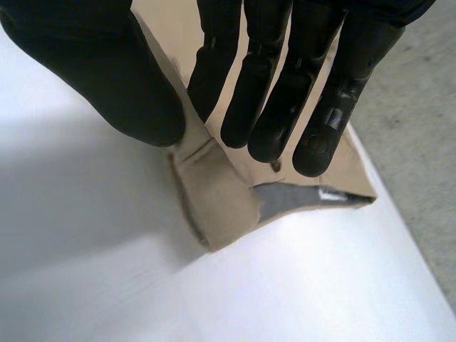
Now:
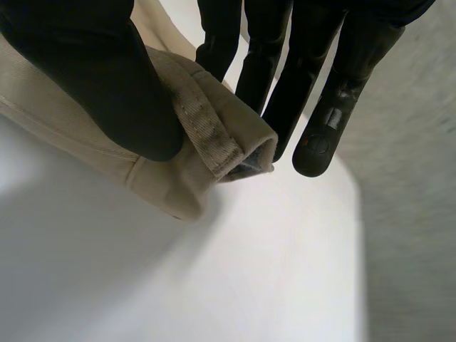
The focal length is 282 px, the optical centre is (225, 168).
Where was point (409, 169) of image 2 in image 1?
out of view
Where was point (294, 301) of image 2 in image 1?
out of view
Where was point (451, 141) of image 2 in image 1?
out of view
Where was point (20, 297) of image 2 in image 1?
out of view
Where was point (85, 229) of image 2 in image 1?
out of view
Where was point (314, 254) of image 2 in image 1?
out of view
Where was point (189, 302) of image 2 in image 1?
out of view
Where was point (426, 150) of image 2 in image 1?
out of view
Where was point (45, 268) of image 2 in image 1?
out of view
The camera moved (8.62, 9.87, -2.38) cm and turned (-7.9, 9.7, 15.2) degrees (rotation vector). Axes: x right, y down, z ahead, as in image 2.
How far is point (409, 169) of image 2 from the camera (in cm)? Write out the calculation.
Same point in image 1: out of view, so can't triangulate
Depth: about 60.7 cm
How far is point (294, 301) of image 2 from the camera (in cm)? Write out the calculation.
Same point in image 1: out of view, so can't triangulate
Depth: about 28.5 cm
